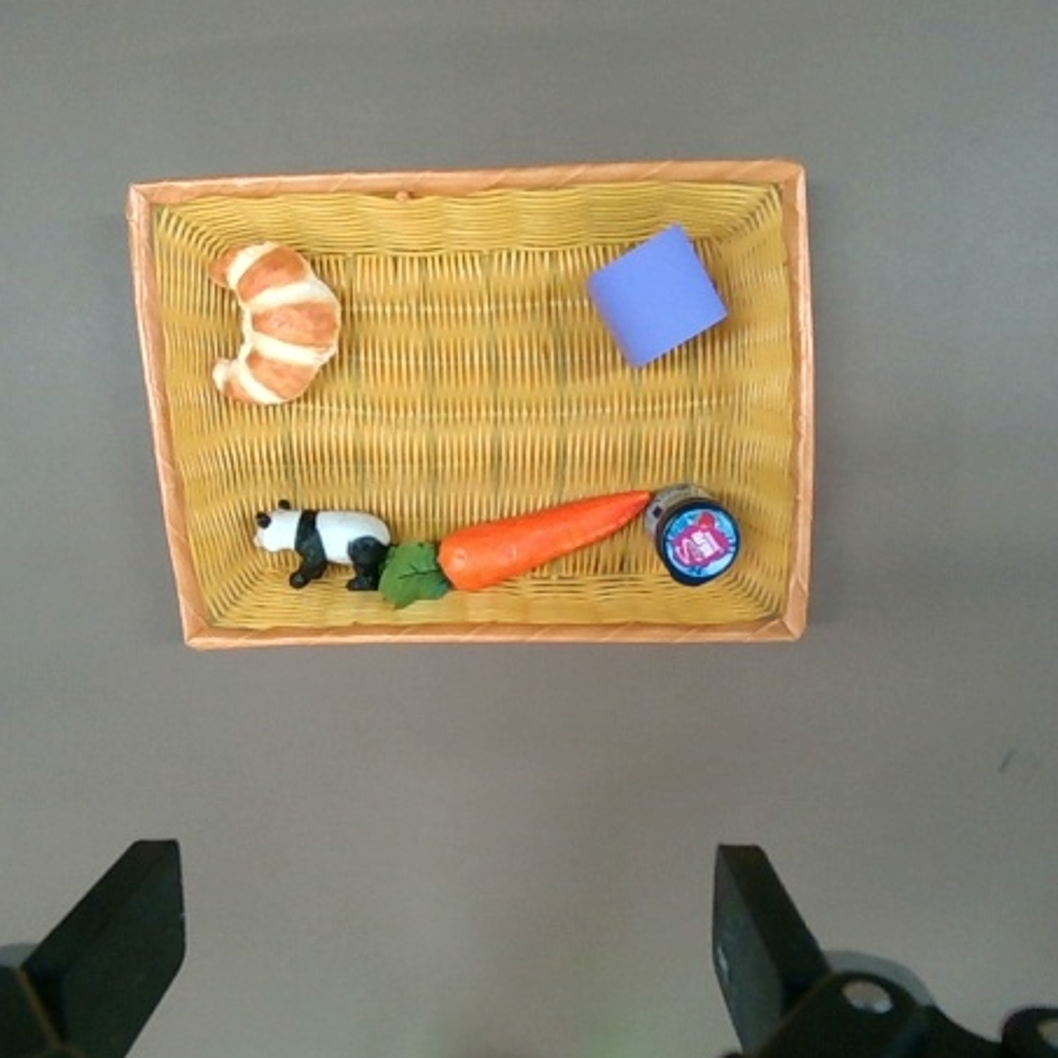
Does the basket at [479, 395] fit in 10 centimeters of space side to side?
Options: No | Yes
No
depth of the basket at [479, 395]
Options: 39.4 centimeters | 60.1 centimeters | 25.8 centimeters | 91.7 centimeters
60.1 centimeters
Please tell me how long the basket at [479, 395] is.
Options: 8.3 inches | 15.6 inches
15.6 inches
